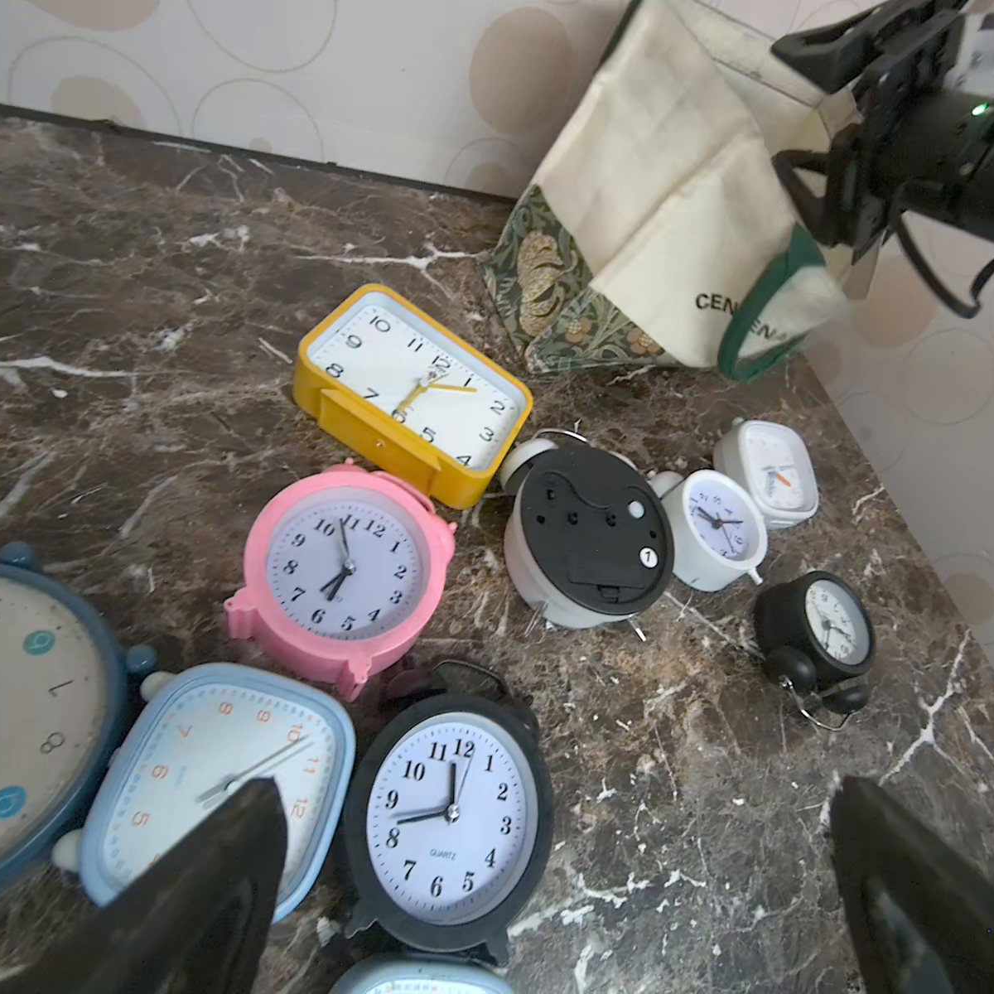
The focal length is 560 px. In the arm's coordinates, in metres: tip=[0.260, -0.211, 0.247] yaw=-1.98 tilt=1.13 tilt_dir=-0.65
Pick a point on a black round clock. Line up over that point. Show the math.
Black round clock: pixel (446, 826)
Going straight down, the gripper lands at: (356, 869)
Offset right in the image: about 0.041 m
Offset up in the image: about 0.018 m
Image right, in the arm's axes = (cos(yaw), sin(yaw)) = (cos(-1.98), sin(-1.98)) = (-0.398, -0.917)
Image up, in the arm's axes = (-sin(yaw), cos(yaw)) = (0.917, -0.398)
Move = offset right * image right + offset up * image up = 0.041 * (-0.398, -0.917) + 0.018 * (0.917, -0.398) = (0.000, -0.045) m
Goal = tip + move = (0.260, -0.211) + (0.000, -0.045) = (0.260, -0.256) m
Distance to move = sqrt(0.000^2 + (-0.045)^2) = 0.045 m
Lined up already (within 0.02 m)? 0.045 >= 0.02, so no
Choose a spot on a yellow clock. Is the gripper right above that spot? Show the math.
Yellow clock: pixel (396, 388)
Going straight down, the gripper lands at: (356, 869)
Offset right in the image: about -0.024 m (as if seen from straight overhead; perspective puts the point's pixel right of the landing spot)
Offset up in the image: about 0.262 m
Image right, in the arm's axes = (cos(yaw), sin(yaw)) = (cos(-1.98), sin(-1.98)) = (-0.398, -0.917)
Image up, in the arm's axes = (-sin(yaw), cos(yaw)) = (0.917, -0.398)
Move = offset right * image right + offset up * image up = -0.024 * (-0.398, -0.917) + 0.262 * (0.917, -0.398) = (0.250, -0.082) m
Goal = tip + move = (0.260, -0.211) + (0.250, -0.082) = (0.510, -0.293) m
Distance to move = sqrt(0.250^2 + (-0.082)^2) = 0.263 m
Lined up (within 0.02 m)? 0.263 >= 0.02, so no
